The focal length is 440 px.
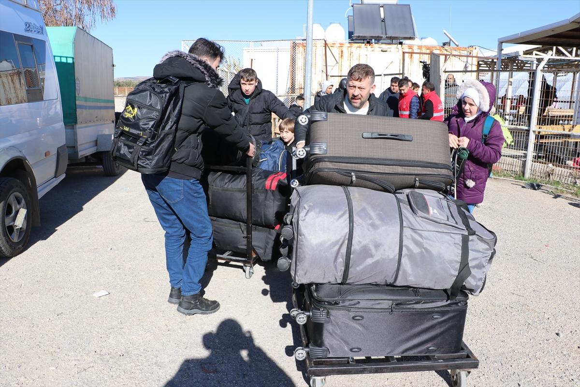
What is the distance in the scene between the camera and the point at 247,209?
3.88 m

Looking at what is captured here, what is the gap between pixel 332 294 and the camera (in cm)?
254

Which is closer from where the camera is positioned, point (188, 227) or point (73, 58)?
point (188, 227)

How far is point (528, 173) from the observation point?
951 cm

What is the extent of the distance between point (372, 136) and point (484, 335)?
1.93 meters

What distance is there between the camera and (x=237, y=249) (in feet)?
13.4

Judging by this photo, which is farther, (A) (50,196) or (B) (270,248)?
(A) (50,196)

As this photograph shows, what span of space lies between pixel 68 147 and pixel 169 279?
17.2ft

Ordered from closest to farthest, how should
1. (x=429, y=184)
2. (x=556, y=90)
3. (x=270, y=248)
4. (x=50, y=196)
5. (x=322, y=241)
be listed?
(x=322, y=241)
(x=429, y=184)
(x=270, y=248)
(x=50, y=196)
(x=556, y=90)

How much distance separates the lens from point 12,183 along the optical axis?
495 centimetres

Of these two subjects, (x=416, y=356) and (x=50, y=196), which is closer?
(x=416, y=356)

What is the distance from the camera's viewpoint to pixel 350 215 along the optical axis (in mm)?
2375

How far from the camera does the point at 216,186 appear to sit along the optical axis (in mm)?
3982

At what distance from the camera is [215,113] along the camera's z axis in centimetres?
330

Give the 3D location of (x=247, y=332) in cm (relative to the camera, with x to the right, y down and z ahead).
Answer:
(-34, 111, 348)

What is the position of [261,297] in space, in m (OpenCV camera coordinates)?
(-0.26, 0.97, 4.06)

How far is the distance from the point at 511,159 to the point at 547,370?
26.2ft

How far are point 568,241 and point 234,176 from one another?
4.51 meters

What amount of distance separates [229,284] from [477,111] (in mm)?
2798

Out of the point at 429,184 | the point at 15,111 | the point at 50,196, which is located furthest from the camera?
the point at 50,196

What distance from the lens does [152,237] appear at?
5.65 meters

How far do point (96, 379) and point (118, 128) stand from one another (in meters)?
1.71

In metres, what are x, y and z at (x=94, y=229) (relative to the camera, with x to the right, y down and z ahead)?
(-2.69, 0.49, 6.00)
